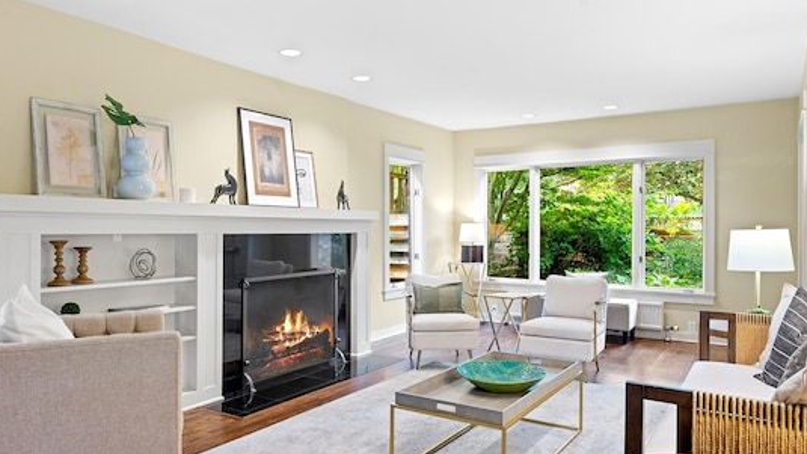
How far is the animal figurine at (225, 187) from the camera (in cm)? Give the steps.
Endpoints: (229, 168), (229, 204)
Real span ≈ 26.7 cm
Apparent span = 204 - 168 = 36 px
Focal length ≈ 590 px
Depth = focal length * real span / apparent span = 590 * 26.7 / 36 = 437.6 cm
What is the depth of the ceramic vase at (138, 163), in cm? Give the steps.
Endpoints: (136, 135), (135, 199)
Real span ≈ 39.5 cm
Apparent span = sqrt((136 - 135)^2 + (199 - 135)^2) = 64 px
Depth = focal length * real span / apparent span = 590 * 39.5 / 64 = 364.1 cm
